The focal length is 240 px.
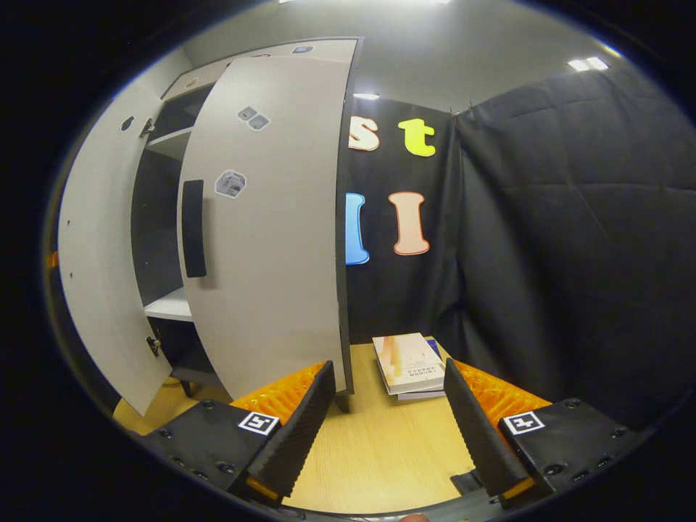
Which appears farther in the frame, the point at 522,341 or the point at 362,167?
the point at 362,167

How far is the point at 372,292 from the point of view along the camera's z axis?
100.6 centimetres

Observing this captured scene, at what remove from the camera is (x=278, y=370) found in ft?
1.413

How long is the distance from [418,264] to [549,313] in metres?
0.645

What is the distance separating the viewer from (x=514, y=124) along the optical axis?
63.6 centimetres

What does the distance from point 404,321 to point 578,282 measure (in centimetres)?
80.8

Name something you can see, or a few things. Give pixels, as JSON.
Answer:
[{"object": "table", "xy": [374, 449]}]

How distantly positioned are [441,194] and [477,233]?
0.984 feet

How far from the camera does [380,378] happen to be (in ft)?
2.286

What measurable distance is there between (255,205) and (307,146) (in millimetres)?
144

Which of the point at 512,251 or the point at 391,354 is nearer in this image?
the point at 391,354

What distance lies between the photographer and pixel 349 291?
3.209ft

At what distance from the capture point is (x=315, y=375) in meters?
0.131

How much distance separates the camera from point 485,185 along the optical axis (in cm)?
89.2

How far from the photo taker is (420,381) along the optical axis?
1.769 feet

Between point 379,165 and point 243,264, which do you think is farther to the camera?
point 379,165

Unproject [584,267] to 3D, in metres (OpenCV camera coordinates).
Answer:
(0.742, 0.016, 0.443)

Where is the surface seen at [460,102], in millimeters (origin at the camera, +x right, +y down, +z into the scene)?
(644, -1161, 1004)
